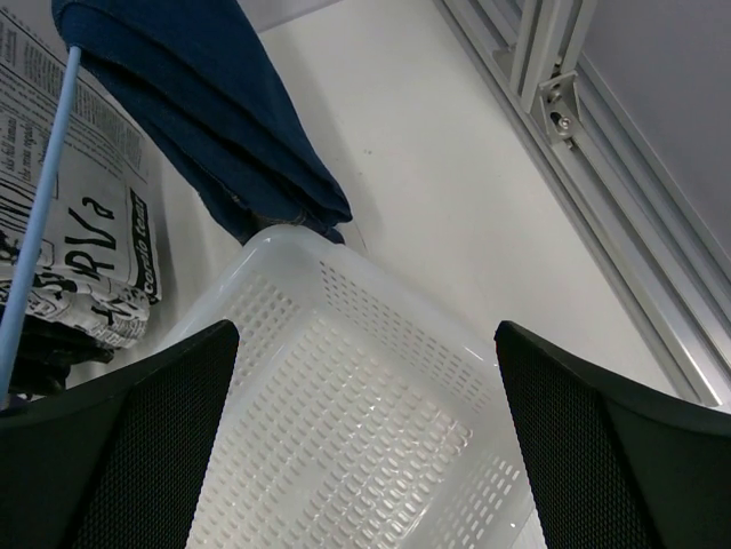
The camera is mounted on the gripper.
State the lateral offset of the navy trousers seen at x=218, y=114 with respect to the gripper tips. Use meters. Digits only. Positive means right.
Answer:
-0.074
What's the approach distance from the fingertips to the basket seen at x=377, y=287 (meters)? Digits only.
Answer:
0.114
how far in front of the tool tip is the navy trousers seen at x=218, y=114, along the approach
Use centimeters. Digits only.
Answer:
11.9
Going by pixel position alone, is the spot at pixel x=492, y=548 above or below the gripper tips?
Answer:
below
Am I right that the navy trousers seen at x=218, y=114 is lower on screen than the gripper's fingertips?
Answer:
no
